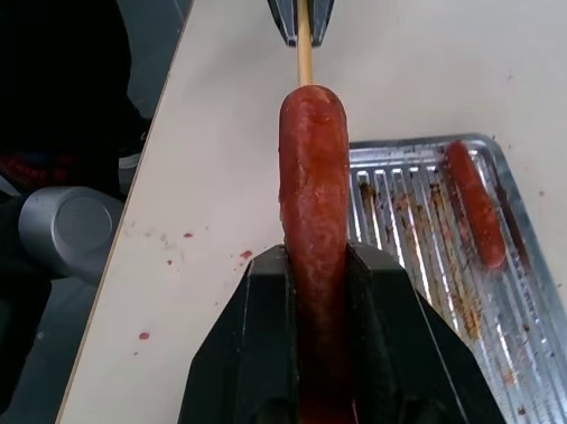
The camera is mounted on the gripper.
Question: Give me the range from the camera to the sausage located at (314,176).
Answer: about 8.7 cm

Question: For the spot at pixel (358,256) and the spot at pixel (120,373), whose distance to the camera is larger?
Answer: the spot at pixel (120,373)

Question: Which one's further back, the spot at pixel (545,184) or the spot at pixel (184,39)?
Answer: the spot at pixel (184,39)

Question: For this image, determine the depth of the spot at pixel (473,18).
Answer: about 37.5 cm

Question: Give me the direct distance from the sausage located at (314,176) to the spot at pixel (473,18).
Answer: about 36.4 cm

